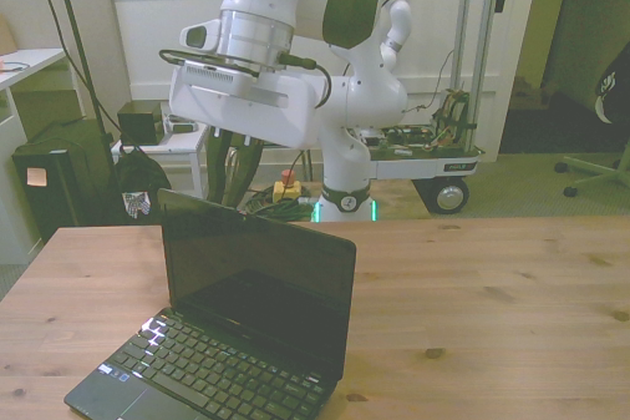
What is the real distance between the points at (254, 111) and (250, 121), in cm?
1.2
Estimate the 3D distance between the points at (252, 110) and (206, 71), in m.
0.079
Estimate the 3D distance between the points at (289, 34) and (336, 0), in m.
0.083
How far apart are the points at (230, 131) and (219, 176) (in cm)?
5.7
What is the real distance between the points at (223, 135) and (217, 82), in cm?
6.0
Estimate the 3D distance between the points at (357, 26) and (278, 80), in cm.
13.5
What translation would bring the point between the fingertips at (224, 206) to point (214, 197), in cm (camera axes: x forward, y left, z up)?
0.1, 1.3, 1.1
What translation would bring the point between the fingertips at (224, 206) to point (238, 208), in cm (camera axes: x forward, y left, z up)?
-1.3, -1.9, -0.5
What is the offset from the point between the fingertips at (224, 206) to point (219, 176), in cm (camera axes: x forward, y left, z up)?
-0.5, 0.6, 3.7
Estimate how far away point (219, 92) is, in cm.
57.1
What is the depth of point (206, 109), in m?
0.584
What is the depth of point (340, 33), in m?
0.587
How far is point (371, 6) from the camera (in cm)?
57.1
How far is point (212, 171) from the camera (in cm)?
60.5
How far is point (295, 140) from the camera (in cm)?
53.4
